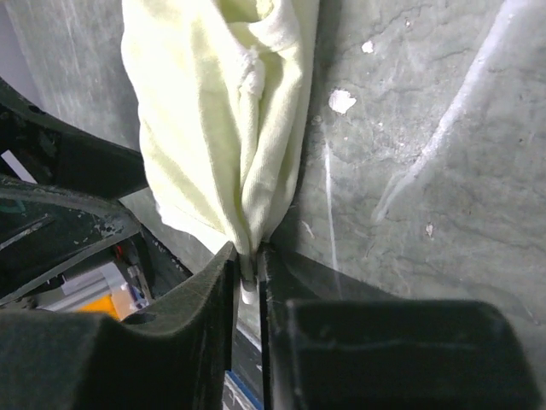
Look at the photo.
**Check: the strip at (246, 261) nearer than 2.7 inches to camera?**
No

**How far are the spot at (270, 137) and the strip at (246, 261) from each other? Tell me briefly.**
Best guess: 2.1 inches.

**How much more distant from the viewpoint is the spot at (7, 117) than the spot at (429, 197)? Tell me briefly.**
It's 4.5 inches farther away.

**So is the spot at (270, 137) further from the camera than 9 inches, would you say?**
No

